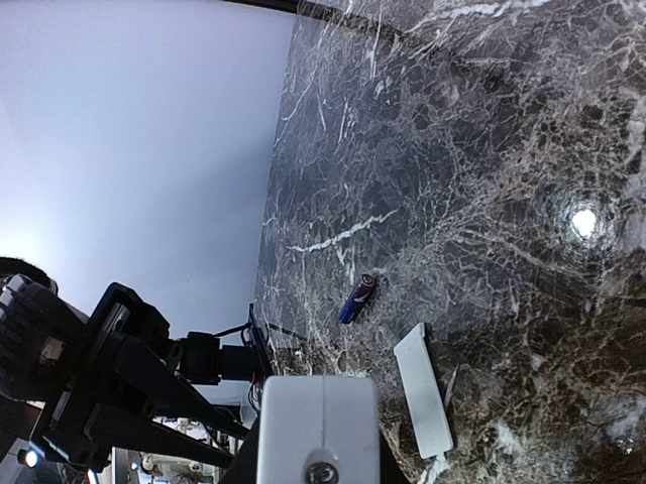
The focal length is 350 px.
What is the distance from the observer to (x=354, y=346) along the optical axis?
227 mm

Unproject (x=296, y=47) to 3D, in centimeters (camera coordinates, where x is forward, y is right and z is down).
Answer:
(59.6, -3.3, -37.7)

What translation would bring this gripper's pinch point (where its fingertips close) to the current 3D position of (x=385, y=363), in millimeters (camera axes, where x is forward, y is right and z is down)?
(93, 40, 17)

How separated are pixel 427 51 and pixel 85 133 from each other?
29.17 inches

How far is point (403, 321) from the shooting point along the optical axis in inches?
6.88

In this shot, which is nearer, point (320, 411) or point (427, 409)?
point (320, 411)

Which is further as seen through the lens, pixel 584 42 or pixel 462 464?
pixel 462 464

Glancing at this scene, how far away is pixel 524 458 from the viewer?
3.36 inches

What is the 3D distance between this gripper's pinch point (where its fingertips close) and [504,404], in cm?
6.8

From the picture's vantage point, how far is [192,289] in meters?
0.728

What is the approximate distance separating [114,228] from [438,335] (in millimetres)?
720

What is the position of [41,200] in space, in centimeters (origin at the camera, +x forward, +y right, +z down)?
(61.3, -61.4, -9.7)

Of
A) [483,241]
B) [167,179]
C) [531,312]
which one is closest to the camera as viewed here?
[531,312]

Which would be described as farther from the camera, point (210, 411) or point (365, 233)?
point (365, 233)

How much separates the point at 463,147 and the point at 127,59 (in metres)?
0.783

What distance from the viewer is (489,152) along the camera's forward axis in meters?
0.125

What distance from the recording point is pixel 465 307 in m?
0.131

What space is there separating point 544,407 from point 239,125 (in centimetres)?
73.3

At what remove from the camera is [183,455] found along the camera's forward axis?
12.9 cm

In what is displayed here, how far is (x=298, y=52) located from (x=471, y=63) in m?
0.510

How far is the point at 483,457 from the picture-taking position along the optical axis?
4.05 inches

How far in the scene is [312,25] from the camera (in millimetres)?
474

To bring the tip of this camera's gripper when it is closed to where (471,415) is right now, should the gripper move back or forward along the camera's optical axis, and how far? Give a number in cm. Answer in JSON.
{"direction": "forward", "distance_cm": 2.1}

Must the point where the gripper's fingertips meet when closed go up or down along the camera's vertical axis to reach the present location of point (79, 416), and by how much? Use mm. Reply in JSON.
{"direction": "down", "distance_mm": 27}

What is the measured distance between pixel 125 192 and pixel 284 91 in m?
0.399

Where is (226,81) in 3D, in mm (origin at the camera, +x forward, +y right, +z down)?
(691, -192, -357)

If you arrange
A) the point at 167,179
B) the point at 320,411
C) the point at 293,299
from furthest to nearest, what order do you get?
the point at 167,179, the point at 293,299, the point at 320,411
